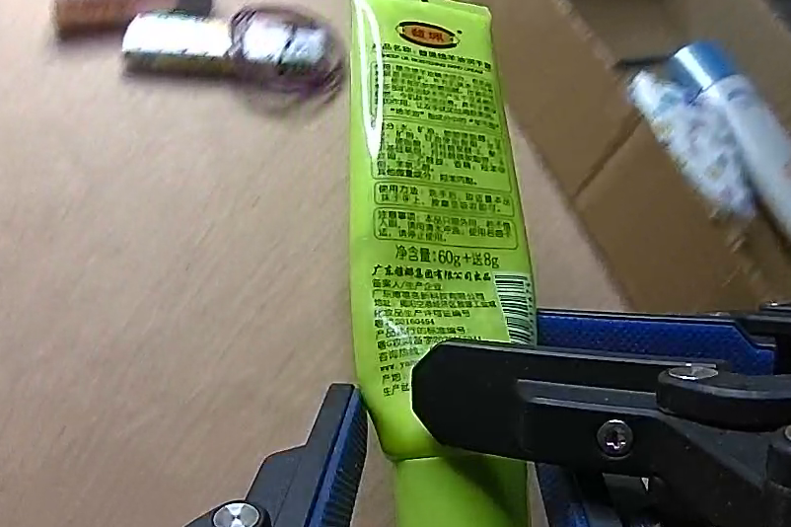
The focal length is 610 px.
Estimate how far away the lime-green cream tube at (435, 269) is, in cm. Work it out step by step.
True span ≈ 3.9 cm
Endpoints: (351, 271), (530, 267)
Span in pixels = sqrt((530 - 351)^2 + (271 - 267)^2) = 179 px
Depth = focal length * true span / span in pixels = 610 * 3.9 / 179 = 13.3 cm
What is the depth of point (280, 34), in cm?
23.2
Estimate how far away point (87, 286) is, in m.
0.17
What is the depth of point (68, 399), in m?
0.15
